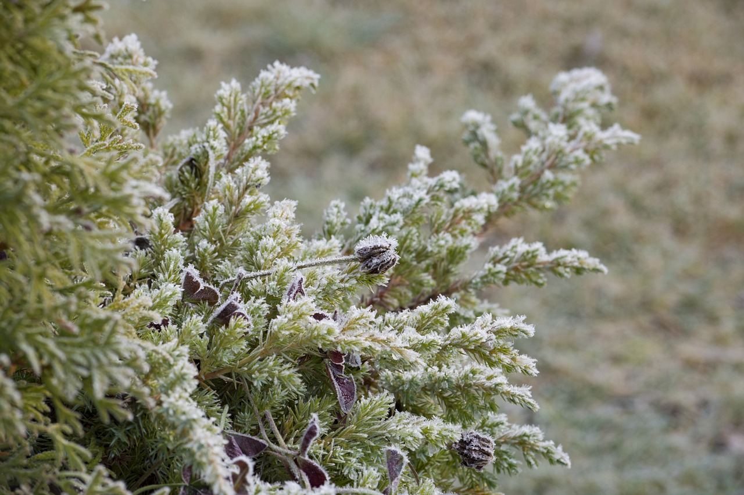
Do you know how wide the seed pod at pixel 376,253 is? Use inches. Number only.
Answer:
0.6
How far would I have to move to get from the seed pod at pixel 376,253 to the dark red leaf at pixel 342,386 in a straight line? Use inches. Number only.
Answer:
2.0
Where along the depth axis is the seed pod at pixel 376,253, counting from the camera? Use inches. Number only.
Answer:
14.5
